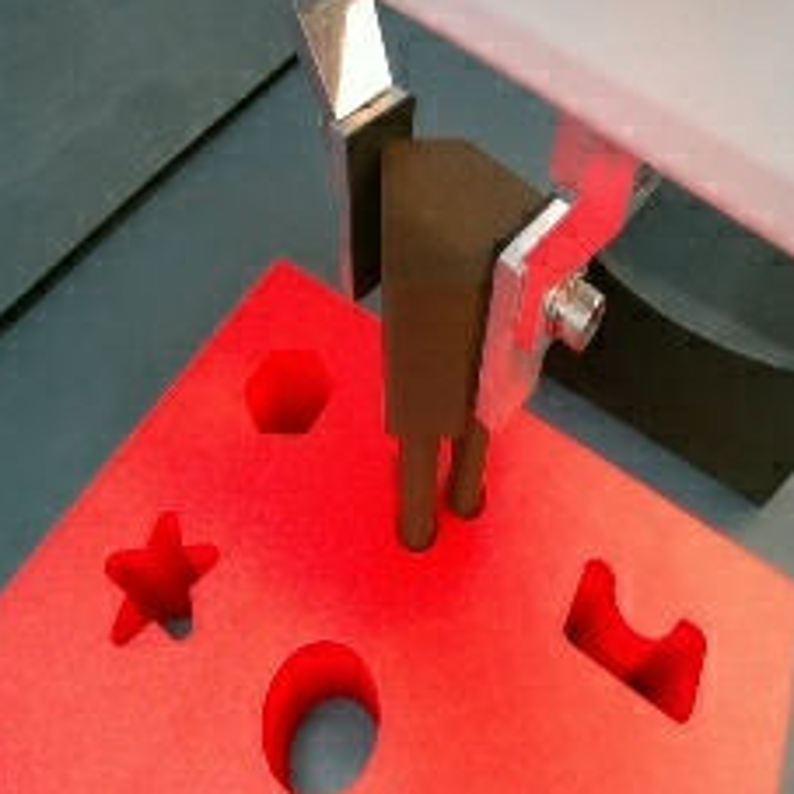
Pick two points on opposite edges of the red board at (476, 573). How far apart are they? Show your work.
Real size ≈ 25.6 cm
Edge pixels: (19, 573), (778, 573)
Size in pixels = 778 - 19 = 759 px
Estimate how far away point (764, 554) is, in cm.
24.0
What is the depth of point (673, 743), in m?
0.161
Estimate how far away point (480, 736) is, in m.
0.161
